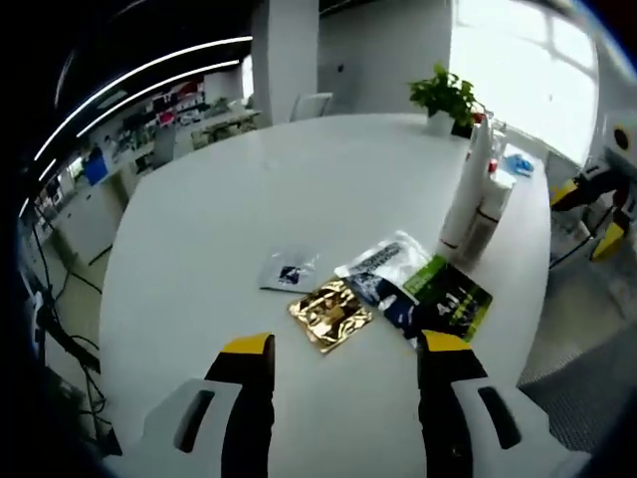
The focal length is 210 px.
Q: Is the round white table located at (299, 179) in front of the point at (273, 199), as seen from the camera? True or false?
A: false
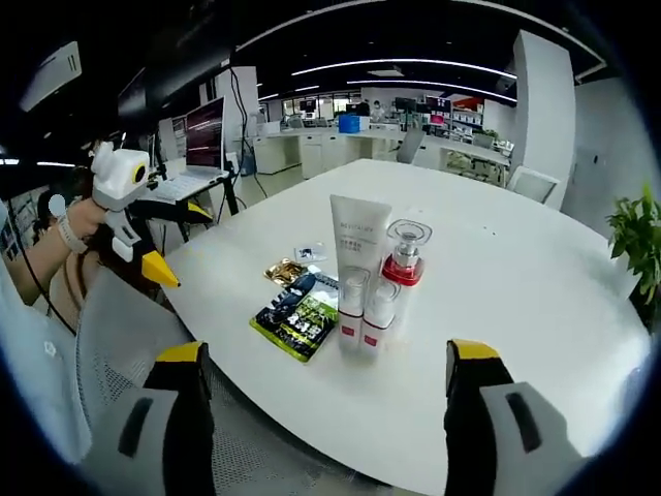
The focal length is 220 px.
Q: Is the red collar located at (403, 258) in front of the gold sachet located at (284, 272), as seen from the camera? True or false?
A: true
